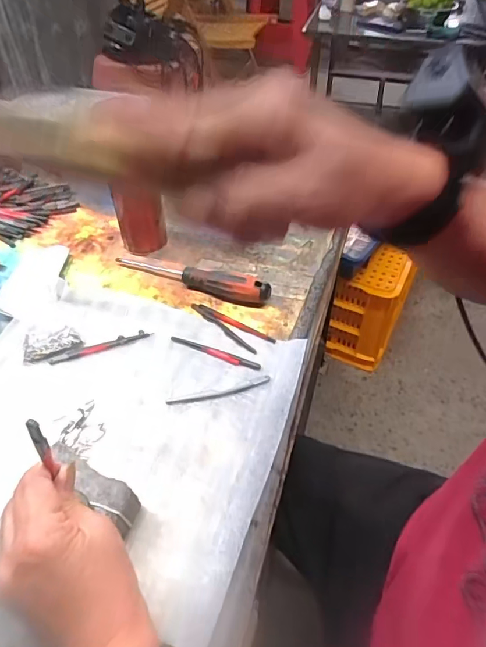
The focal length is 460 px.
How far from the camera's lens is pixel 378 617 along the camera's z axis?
0.363m

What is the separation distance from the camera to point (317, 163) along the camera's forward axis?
0.558ft

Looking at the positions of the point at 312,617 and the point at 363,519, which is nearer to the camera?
the point at 312,617

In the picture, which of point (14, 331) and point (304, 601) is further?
point (14, 331)

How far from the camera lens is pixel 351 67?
2.134 meters

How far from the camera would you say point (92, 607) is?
0.255 meters

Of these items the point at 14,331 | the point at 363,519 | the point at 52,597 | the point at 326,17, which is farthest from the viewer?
the point at 326,17

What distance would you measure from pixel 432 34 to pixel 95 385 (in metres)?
1.490

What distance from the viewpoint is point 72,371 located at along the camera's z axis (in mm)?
483

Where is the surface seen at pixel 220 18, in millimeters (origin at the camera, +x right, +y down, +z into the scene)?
(-103, -1415, 2056)

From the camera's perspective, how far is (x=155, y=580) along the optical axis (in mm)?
351

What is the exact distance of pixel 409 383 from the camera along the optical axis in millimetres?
1140

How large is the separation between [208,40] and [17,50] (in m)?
0.703

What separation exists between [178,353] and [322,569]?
0.810ft

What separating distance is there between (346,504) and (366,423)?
613mm

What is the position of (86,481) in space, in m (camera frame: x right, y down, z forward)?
(-0.119, 0.120, 0.366)

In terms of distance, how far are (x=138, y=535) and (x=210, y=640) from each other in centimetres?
9.2

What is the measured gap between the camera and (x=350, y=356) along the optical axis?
1.150 metres

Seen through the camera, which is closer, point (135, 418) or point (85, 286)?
point (135, 418)

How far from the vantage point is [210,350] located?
498 mm

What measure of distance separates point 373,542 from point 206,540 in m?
0.177

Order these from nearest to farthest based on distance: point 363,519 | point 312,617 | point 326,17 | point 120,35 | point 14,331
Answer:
point 312,617
point 363,519
point 14,331
point 120,35
point 326,17

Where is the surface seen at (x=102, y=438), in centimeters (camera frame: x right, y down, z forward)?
(-12.8, 10.4, 43.5)
